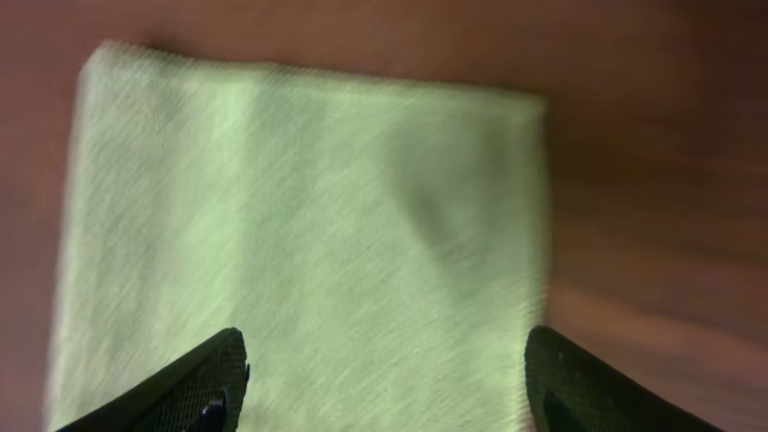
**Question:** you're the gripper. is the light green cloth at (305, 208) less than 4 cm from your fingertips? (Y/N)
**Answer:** N

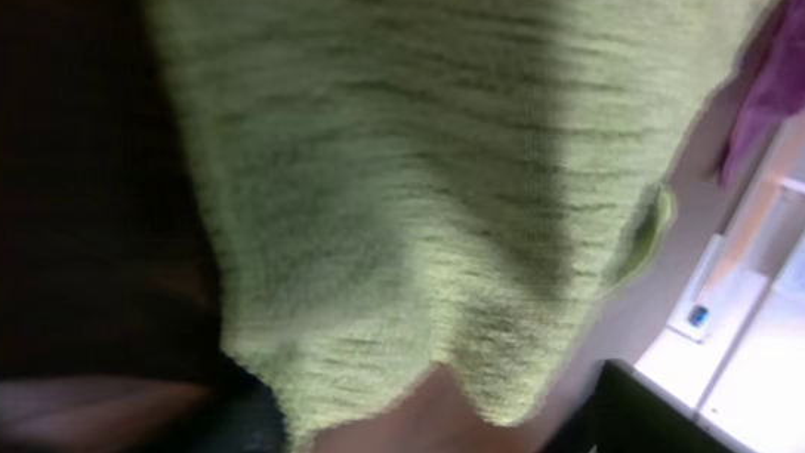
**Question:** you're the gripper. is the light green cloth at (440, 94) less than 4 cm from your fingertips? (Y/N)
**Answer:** N

